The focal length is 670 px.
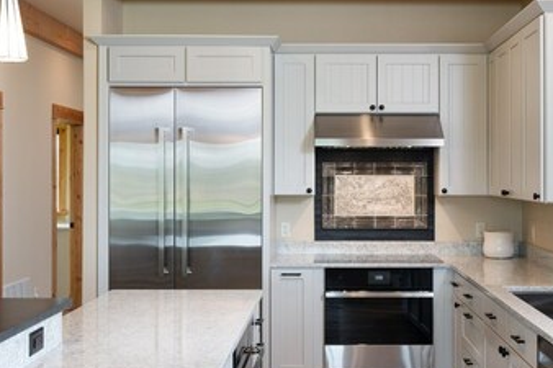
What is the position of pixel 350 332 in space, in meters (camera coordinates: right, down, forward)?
(0.51, 1.01, 4.51)

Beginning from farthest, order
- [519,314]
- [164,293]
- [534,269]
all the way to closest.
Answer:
[534,269], [164,293], [519,314]

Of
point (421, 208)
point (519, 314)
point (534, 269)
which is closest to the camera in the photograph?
point (519, 314)

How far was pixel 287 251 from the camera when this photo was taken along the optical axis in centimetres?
506

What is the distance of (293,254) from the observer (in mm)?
5007

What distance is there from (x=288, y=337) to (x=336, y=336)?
32cm

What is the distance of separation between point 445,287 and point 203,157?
6.09 feet

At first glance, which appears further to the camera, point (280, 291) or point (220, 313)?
point (280, 291)

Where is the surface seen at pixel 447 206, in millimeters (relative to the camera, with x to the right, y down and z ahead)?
(1303, 175, 5002)

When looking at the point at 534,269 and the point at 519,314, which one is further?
the point at 534,269

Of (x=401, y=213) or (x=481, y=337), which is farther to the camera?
(x=401, y=213)

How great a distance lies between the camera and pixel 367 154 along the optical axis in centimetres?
503

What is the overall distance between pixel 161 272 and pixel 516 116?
8.29 ft

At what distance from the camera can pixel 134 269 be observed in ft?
15.1

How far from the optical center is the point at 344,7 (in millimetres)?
5091

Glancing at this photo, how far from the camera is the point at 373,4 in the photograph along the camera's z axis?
5.08 metres

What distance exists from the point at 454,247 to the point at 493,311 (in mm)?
1627

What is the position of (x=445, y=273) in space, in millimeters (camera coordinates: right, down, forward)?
(1149, 610, 4451)

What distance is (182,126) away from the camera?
460 cm

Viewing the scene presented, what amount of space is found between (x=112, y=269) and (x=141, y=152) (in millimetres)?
811

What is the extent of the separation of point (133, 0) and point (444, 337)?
132 inches

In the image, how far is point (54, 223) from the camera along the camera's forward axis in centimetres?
738

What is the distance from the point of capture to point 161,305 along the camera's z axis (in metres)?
3.12
